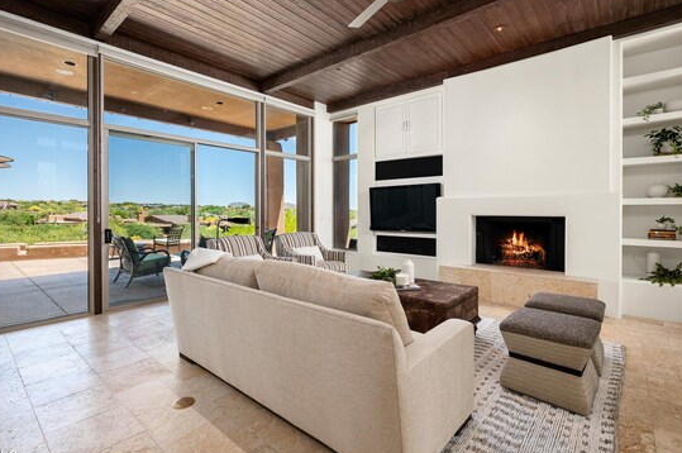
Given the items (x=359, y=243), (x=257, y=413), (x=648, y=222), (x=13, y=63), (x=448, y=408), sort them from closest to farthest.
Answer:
1. (x=448, y=408)
2. (x=257, y=413)
3. (x=13, y=63)
4. (x=648, y=222)
5. (x=359, y=243)

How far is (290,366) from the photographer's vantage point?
5.88 ft

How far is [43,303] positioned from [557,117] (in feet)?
20.5

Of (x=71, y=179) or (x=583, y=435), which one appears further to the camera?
(x=71, y=179)

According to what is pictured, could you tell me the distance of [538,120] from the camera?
14.5 ft

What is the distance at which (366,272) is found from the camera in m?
4.12

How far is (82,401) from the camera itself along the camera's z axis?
2.22 metres

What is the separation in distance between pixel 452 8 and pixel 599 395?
3.54 meters

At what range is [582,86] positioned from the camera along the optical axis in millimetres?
4102

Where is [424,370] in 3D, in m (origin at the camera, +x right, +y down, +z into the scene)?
(0.35, 0.60, 1.51)

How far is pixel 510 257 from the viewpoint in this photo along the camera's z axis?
487cm

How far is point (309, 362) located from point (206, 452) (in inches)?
28.4

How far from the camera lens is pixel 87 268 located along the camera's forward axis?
395cm

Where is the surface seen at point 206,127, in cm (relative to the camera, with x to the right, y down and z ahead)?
(-199, -147, 509)

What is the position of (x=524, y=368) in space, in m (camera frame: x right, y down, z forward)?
(1.16, 0.90, 2.32)

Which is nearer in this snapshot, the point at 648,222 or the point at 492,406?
the point at 492,406

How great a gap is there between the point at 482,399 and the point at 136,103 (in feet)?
15.8

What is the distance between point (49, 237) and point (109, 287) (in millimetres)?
839

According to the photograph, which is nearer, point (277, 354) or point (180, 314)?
point (277, 354)

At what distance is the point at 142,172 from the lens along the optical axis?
14.5 feet

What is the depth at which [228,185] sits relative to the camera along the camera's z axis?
17.7ft

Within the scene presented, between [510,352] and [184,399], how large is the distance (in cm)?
212

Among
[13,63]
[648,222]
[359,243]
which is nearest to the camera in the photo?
[13,63]
